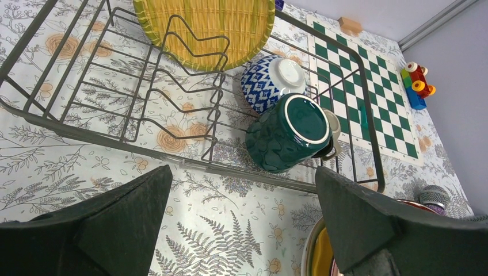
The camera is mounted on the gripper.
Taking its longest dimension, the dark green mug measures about 114 millimeters.
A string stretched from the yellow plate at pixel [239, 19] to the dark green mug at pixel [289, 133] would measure 173 millimeters.
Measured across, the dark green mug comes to 77 millimeters.
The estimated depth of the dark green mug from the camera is 290 millimeters.
